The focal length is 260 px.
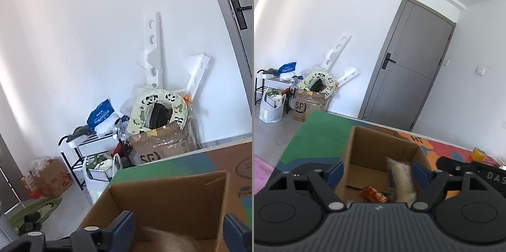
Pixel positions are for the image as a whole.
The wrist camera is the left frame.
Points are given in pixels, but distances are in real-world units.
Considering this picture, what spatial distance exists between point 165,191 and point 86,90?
1.96 m

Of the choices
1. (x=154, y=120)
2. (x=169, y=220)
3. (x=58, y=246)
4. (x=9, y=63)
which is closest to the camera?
(x=58, y=246)

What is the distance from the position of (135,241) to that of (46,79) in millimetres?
2150

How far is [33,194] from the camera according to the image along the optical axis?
257.1cm

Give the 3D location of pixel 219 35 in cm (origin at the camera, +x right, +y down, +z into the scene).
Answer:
(61.7, -64.3, 165.7)

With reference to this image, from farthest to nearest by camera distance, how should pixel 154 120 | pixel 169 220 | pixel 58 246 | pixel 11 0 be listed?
pixel 11 0
pixel 154 120
pixel 169 220
pixel 58 246

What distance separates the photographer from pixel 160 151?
1.77m

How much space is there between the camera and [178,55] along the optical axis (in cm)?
180.8

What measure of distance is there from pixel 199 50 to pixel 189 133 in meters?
0.59

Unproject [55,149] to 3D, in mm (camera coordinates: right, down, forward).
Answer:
(-712, 219, 2549)

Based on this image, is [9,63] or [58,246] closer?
[58,246]

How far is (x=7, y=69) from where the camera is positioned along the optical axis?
2386 mm

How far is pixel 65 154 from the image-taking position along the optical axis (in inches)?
90.33

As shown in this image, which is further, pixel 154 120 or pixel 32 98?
pixel 32 98

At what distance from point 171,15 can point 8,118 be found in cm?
189.1

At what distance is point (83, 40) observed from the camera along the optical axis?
2013 millimetres

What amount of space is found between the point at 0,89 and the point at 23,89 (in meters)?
0.33

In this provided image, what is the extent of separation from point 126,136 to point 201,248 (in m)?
1.60

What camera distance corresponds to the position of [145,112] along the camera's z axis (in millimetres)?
1698

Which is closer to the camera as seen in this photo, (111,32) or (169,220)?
(169,220)

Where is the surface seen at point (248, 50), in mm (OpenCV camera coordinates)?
(820, -544, 1622)

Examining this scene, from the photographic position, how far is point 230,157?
1.536 ft

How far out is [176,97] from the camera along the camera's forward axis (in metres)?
1.61
